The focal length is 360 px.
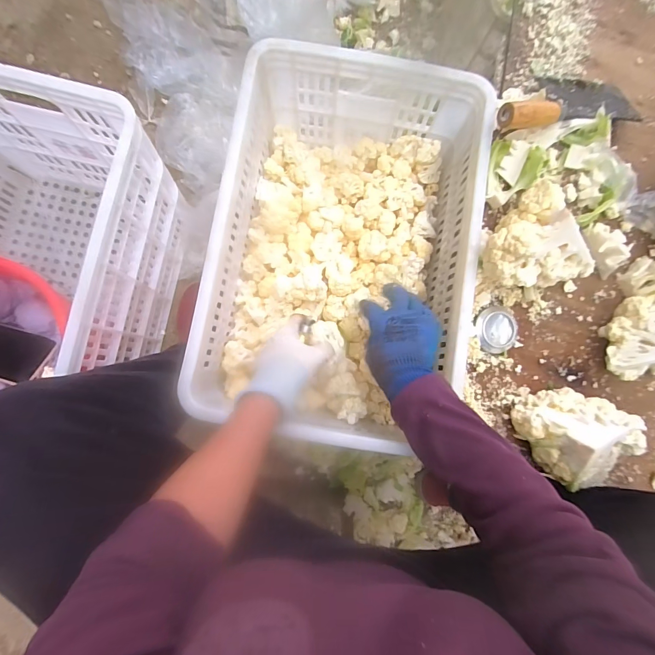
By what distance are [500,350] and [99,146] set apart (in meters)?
0.71

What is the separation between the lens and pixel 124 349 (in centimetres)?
57.9

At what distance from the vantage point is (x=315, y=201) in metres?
0.61

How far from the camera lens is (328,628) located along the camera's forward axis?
0.21 metres

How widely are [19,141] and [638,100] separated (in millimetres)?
1024

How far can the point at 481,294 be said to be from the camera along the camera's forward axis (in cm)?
48.7

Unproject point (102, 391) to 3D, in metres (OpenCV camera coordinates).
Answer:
(-0.215, 0.061, 0.341)

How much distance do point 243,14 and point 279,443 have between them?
80.4 centimetres

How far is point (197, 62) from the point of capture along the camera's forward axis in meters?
0.76

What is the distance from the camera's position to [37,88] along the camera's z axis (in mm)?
485

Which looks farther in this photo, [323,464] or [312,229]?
[323,464]

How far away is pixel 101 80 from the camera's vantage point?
77.9 centimetres

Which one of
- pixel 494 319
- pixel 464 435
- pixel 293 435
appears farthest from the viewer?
pixel 494 319

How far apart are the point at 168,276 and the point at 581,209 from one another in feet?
2.36

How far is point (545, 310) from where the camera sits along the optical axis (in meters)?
0.50

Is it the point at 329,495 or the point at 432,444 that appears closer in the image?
the point at 432,444

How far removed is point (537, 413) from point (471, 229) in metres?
0.25

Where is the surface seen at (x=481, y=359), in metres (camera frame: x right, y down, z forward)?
(0.210, 0.043, 0.489)

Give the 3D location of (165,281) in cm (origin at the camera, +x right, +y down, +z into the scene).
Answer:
(-31.8, -9.1, 70.1)

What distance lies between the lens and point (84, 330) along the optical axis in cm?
45.5

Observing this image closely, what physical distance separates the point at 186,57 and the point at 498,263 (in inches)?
30.57

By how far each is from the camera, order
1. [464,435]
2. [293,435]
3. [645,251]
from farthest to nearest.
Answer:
[645,251] > [293,435] > [464,435]

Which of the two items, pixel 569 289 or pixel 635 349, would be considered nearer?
pixel 635 349
